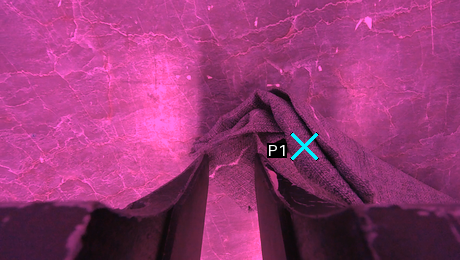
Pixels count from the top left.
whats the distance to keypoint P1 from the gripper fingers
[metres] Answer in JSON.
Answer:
{"estimate_m": 0.046}
